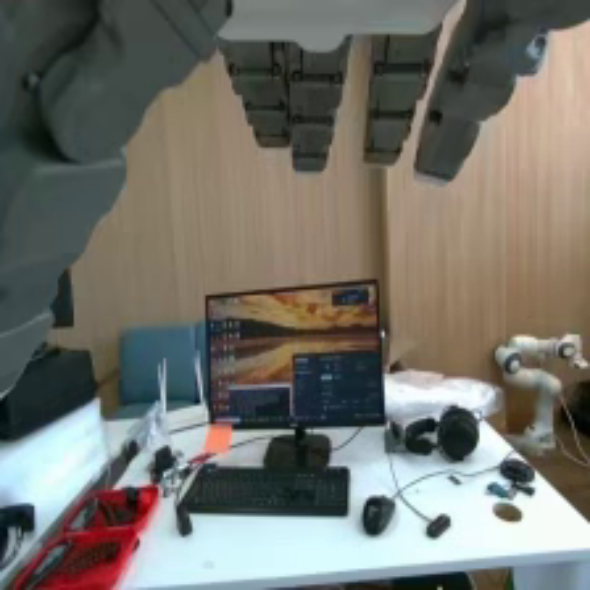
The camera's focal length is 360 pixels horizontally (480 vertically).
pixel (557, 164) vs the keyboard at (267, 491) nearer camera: keyboard at (267, 491)
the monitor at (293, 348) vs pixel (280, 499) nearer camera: pixel (280, 499)
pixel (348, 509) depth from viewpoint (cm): 86.1
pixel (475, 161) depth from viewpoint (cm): 241.5
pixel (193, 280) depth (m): 2.693
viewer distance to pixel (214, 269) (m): 2.685
